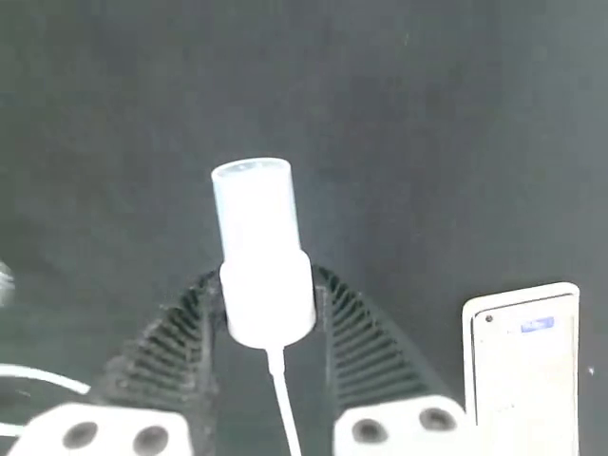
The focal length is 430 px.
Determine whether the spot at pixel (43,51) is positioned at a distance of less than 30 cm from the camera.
Yes.

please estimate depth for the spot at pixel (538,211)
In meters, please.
About 0.239 m.

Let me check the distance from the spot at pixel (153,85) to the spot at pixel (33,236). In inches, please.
About 3.3 in.

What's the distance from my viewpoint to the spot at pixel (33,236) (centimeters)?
About 18.7 cm.

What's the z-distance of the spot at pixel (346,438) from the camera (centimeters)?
About 7.6 cm.

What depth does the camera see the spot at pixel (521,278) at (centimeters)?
About 24.2 cm.

